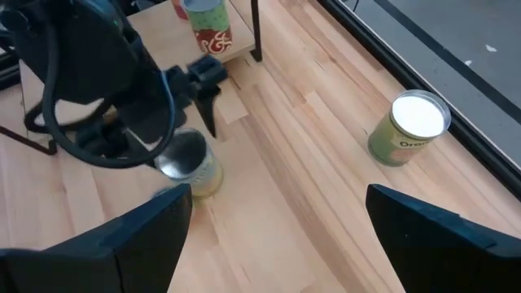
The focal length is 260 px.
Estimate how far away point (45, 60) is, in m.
0.17
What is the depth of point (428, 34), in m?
1.53
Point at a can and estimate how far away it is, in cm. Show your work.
Position in the image: (415, 122)
Opposite edges: (372, 154), (440, 98)
Size in pixels = √((440 - 372)² + (154 - 98)²) = 88 px
Actual size ≈ 11.4 cm
Distance from the camera = focal length × actual size / size in pixels = 260 × 11.4 / 88 = 33.7 cm
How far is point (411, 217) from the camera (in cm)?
8.0
